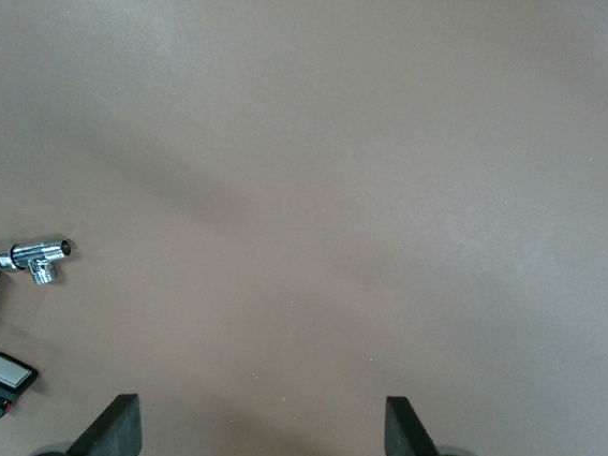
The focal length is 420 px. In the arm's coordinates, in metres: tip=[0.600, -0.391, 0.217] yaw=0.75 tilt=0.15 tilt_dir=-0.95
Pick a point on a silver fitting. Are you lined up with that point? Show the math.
Silver fitting: pixel (39, 258)
Going straight down, the gripper lands at: (281, 273)
Offset right in the picture ≈ -0.214 m
Offset up in the picture ≈ 0.023 m
Picture right, in the arm's axes = (cos(yaw), sin(yaw)) = (cos(0.75), sin(0.75)) = (0.732, 0.682)
Picture up, in the arm's axes = (-sin(yaw), cos(yaw)) = (-0.682, 0.732)
Move = offset right × picture right + offset up × picture up = -0.214 × (0.732, 0.682) + 0.023 × (-0.682, 0.732) = (-0.172, -0.129) m
Goal = tip + move = (0.600, -0.391) + (-0.172, -0.129) = (0.428, -0.520) m
Distance to move = √((-0.172)² + (-0.129)²) = 0.215 m
Lined up (within 0.02 m)? 0.215 ≥ 0.02, so no
